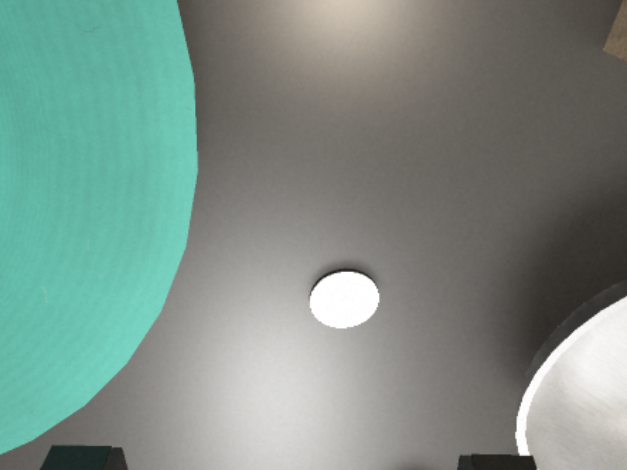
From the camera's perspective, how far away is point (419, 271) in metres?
0.185

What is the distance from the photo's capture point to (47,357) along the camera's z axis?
0.580 ft

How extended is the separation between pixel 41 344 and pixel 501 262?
0.465 feet

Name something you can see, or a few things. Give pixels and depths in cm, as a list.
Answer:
- coin (344,297): 18.6 cm

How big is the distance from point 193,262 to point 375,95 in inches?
2.87

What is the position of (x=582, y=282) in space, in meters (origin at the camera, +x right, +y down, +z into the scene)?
(0.088, 0.015, 0.192)

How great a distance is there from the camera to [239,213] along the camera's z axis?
17.0 cm

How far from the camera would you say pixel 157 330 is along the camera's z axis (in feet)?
0.624

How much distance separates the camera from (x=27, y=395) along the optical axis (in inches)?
7.21

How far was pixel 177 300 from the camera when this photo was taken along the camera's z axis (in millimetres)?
185

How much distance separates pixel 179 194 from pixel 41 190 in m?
0.036

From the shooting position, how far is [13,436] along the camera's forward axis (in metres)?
0.190

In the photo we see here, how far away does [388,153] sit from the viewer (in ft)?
0.538

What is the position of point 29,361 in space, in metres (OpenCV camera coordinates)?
(-0.085, 0.038, 0.178)
